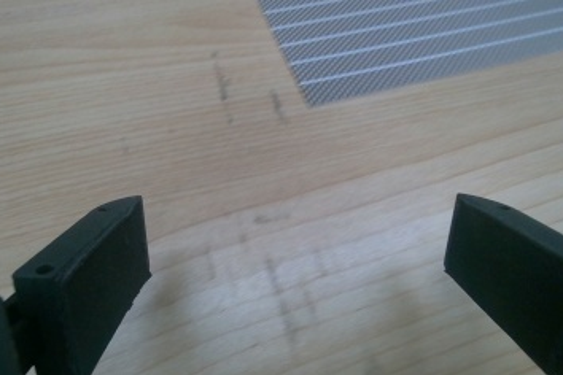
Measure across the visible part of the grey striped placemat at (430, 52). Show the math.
Real size: about 12.7 cm
Endpoints: (283, 52), (552, 52)
Apparent size = 552 - 283 = 269 px
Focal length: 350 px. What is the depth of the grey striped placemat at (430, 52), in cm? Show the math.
Depth = focal length * real size / apparent size = 350 * 12.7 / 269 = 16.5 cm
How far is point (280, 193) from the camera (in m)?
0.129
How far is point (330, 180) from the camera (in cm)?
13.1
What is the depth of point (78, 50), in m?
0.161
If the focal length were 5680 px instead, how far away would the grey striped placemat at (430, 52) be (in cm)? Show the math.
Depth = focal length * real size / apparent size = 5680 * 12.7 / 269 = 268.2 cm
